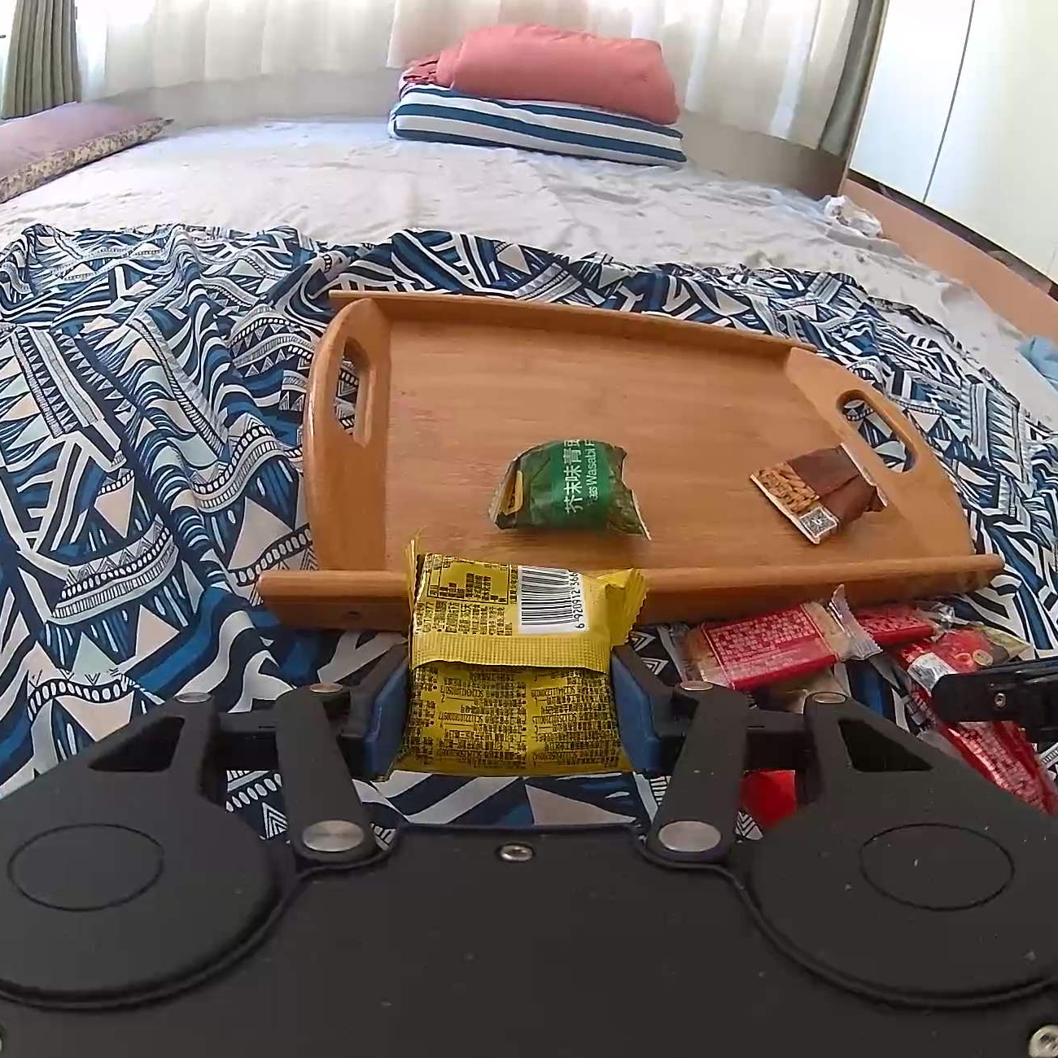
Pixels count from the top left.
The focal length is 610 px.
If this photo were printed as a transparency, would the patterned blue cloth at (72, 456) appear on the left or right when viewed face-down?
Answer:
right
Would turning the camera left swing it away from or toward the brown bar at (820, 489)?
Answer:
away from
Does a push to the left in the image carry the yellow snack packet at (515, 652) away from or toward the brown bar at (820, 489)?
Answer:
away from
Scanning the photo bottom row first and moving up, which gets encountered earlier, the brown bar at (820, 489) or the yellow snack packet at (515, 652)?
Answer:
the yellow snack packet
